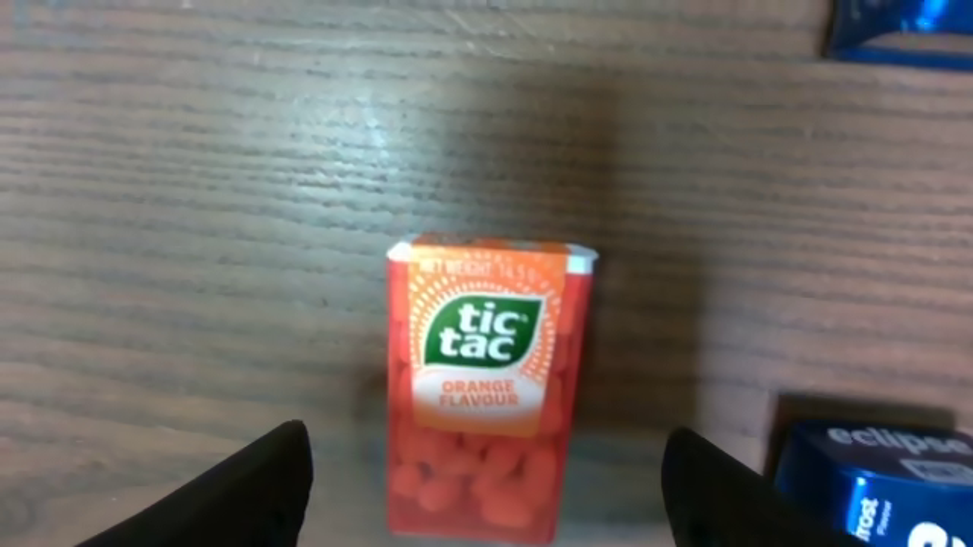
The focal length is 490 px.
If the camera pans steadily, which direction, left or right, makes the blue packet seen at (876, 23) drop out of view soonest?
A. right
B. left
B. left
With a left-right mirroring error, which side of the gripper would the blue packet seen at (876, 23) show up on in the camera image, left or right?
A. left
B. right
A. left
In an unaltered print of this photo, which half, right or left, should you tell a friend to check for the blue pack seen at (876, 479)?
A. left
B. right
B. right
